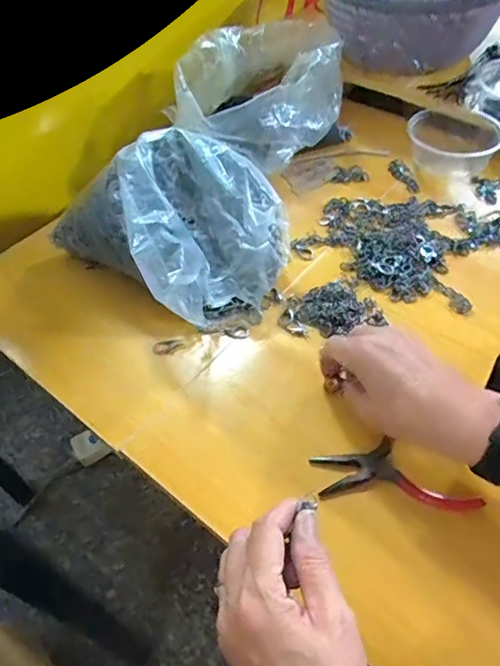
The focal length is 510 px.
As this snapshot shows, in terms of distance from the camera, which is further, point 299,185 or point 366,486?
point 299,185

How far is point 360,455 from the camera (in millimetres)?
382

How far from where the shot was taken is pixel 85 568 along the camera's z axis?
0.849m

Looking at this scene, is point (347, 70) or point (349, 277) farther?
point (347, 70)

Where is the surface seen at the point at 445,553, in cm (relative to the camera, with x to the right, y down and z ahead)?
(13.5, 15.2, 34.8)

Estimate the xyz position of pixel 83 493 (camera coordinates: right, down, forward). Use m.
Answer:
(-0.300, 0.290, 0.914)

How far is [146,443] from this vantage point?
1.339 feet

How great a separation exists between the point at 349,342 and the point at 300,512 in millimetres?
132

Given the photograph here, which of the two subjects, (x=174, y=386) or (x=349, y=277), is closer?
(x=174, y=386)

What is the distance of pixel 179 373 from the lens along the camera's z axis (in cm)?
45.1

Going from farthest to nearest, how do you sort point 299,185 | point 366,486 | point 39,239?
point 299,185 → point 39,239 → point 366,486

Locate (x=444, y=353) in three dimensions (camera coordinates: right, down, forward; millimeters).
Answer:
(179, 19, 463)

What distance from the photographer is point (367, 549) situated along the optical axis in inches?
13.89

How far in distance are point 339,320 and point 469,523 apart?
0.199 meters

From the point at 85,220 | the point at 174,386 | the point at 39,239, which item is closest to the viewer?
the point at 174,386

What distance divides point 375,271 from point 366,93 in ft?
1.242

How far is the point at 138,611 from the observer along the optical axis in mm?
776

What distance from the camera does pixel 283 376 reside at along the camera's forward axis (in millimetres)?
447

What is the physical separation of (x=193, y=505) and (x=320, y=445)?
0.354 ft

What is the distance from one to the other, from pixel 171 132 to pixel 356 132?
36.6 centimetres

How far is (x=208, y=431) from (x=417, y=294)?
246 mm

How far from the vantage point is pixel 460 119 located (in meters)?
0.656

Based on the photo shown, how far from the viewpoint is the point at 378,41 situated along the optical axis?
74.6 centimetres
